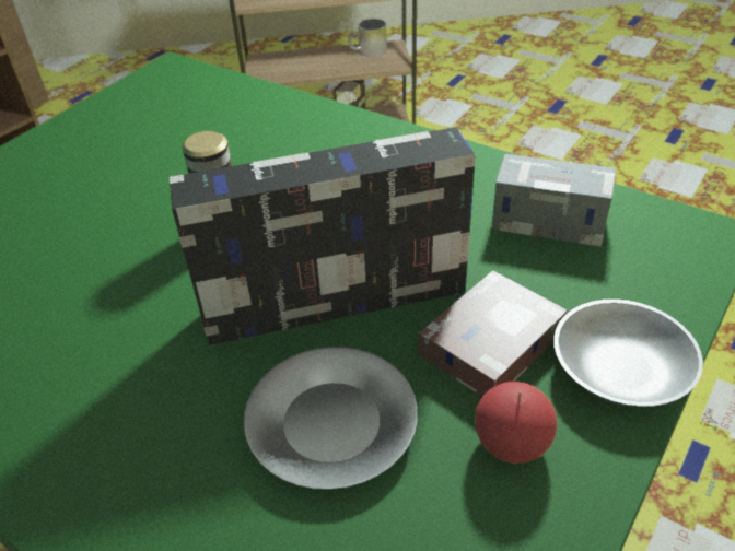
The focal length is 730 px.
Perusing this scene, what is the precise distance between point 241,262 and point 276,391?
5.27 inches

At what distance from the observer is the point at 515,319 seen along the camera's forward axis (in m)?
0.756

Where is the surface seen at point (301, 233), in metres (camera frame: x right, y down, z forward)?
(-0.066, -0.042, 0.721)

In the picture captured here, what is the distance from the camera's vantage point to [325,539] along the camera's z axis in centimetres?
62.1

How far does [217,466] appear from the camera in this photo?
0.678 meters

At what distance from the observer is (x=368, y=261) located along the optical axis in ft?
2.522

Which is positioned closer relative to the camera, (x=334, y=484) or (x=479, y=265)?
(x=334, y=484)

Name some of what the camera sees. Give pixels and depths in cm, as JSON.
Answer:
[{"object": "bowl", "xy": [628, 353], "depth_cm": 75.7}, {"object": "box", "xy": [491, 333], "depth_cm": 74.3}, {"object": "plate", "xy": [330, 418], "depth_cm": 70.9}]

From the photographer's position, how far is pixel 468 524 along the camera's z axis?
62.7cm

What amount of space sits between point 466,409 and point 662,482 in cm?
90.2

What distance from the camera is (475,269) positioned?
0.867 meters

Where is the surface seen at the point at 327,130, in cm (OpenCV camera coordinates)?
(-6.1, -22.2, 111.2)

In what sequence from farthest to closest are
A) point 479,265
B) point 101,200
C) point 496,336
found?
point 101,200 → point 479,265 → point 496,336

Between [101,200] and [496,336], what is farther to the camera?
[101,200]

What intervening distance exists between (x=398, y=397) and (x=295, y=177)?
0.236 metres

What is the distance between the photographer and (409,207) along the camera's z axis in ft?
2.409

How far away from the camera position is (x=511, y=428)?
2.065 feet

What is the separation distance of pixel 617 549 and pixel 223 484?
344mm
